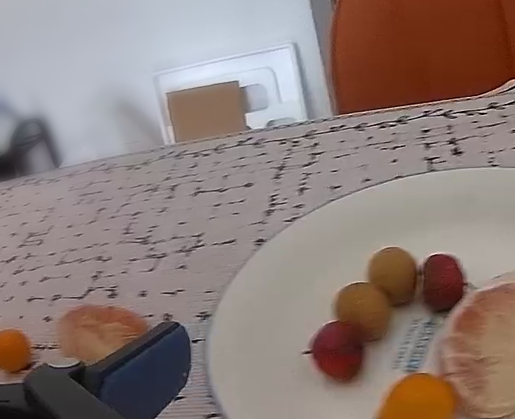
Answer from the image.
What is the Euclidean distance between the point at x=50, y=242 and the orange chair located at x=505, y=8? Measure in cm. 62.1
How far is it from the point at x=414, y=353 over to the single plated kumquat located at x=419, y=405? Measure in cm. 4.8
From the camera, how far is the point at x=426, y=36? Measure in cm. 68.5
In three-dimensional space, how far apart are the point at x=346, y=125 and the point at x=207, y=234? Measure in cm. 17.7
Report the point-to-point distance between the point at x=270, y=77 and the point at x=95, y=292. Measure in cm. 144.6
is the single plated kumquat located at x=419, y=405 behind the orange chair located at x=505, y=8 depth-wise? Nope
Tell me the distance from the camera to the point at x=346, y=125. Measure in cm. 49.6
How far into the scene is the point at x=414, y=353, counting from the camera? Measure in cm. 24.2
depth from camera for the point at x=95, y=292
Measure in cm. 35.9
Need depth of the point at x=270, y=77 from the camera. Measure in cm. 172.8
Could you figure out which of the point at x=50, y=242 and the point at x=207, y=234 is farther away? point at x=50, y=242
